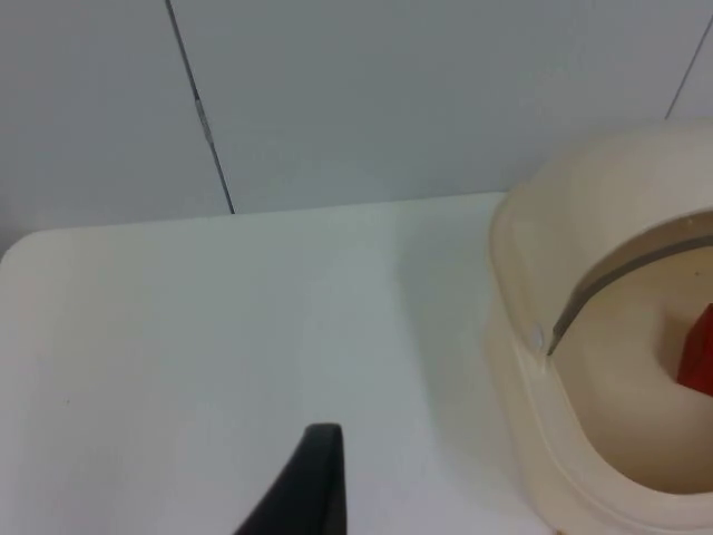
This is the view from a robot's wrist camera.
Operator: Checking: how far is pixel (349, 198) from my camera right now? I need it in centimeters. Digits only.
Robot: 66.5
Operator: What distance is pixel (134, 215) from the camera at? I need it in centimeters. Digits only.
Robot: 65.2
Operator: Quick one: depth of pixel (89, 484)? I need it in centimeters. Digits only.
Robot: 52.1
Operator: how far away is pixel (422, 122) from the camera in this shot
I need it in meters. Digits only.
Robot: 0.587
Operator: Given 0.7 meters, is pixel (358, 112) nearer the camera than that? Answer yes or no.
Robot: yes
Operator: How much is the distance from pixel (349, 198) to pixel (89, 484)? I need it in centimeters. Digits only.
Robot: 33.6
